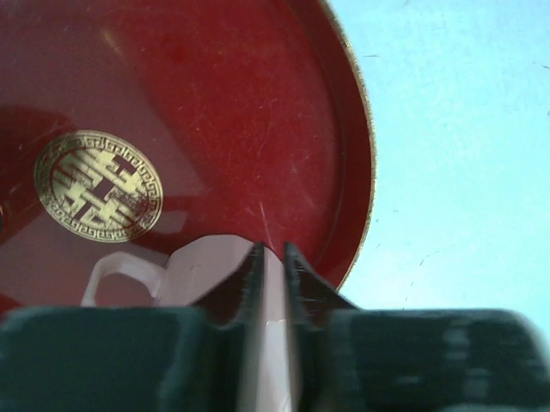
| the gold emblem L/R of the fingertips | left |
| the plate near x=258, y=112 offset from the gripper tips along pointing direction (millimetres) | 69 |
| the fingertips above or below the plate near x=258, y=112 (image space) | below |
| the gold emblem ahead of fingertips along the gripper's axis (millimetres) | 50 |
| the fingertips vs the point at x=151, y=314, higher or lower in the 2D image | higher |
